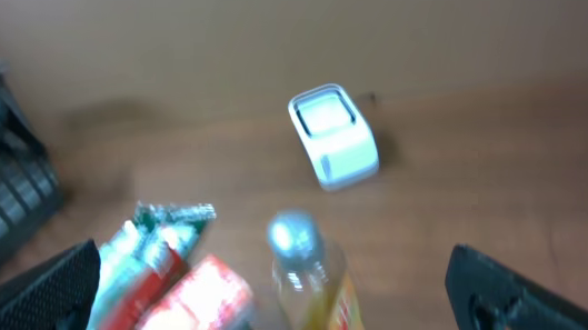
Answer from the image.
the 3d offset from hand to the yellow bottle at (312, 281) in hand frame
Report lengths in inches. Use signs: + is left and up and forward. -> [-0.9, -4.1, 3.5]
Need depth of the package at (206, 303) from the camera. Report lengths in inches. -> 10.0
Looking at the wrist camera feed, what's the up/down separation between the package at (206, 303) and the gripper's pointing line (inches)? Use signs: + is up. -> -5.8
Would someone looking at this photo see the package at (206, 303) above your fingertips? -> no
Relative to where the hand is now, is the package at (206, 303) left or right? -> left
